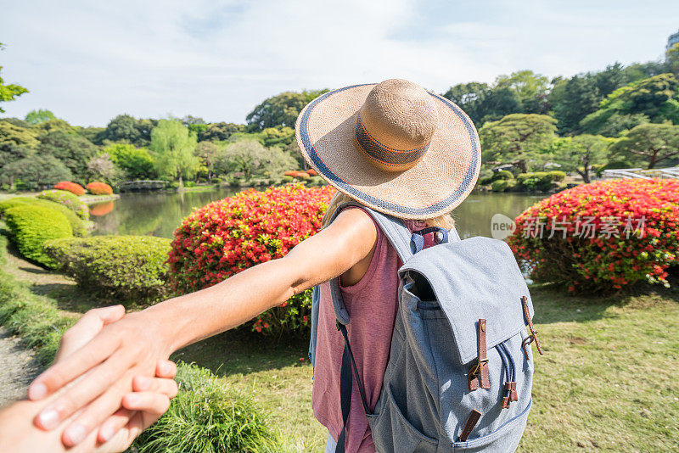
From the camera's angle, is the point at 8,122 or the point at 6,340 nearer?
the point at 6,340

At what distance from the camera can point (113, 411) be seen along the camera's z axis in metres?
0.46

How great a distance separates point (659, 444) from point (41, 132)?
45476mm

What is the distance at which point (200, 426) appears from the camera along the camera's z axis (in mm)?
2160

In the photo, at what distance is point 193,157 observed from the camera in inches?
1597

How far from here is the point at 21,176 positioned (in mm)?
28031

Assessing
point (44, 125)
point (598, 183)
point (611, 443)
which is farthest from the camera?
point (44, 125)

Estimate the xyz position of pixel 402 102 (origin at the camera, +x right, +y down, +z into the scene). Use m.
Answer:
(0.18, -0.35, 1.01)

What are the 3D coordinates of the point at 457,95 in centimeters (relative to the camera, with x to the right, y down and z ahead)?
(1482, -1641, 4512)

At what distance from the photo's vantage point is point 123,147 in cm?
4294

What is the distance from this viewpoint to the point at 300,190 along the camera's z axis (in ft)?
14.5

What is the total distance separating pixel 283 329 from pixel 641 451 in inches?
121

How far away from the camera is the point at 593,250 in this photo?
4.59 metres

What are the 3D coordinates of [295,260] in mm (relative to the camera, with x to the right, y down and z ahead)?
(-89, 69, 738)

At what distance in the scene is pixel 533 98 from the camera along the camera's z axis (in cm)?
4062

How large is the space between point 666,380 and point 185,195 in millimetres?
35127

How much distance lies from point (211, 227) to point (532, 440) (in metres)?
3.40

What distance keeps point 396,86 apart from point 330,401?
103 centimetres

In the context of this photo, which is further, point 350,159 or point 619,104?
point 619,104

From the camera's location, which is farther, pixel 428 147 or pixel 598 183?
pixel 598 183

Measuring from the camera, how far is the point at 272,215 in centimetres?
368

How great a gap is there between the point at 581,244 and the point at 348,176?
4886mm

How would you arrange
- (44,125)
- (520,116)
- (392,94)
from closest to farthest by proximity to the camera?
1. (392,94)
2. (520,116)
3. (44,125)
